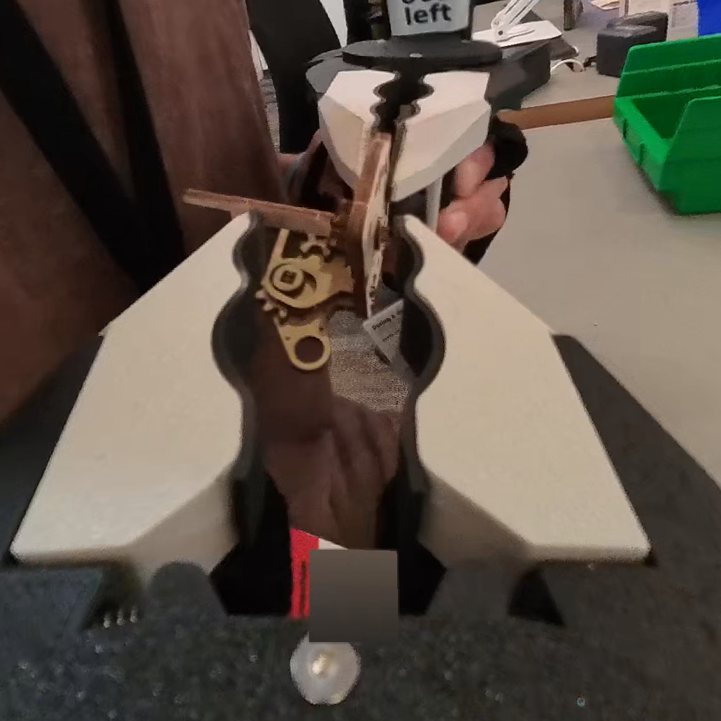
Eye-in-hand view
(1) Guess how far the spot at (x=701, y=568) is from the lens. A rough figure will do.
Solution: Around 7 centimeters.
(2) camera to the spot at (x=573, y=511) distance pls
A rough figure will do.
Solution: Around 7 centimeters.
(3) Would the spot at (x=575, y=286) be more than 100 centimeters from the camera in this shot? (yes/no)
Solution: No.
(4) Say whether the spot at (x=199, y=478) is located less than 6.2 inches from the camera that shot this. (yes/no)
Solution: Yes.
